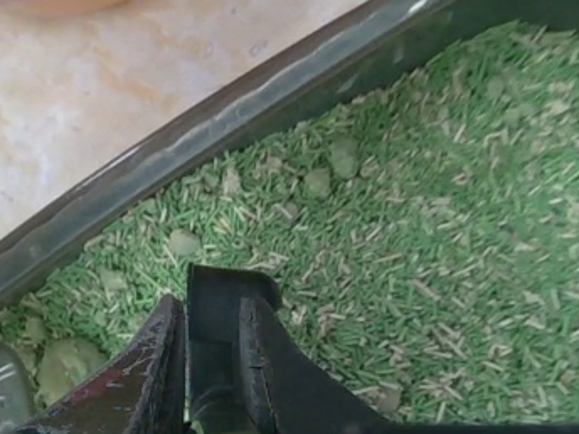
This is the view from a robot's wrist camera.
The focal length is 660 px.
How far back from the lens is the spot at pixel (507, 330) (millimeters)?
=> Around 261 millimeters.
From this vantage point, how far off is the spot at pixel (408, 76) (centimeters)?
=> Looks like 29.5 centimeters.
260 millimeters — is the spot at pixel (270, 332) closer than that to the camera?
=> yes
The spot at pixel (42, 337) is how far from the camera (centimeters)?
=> 28.4 centimeters.
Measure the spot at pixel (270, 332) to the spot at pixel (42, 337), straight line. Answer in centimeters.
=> Roughly 19.7 centimeters.
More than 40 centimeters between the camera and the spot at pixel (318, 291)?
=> no
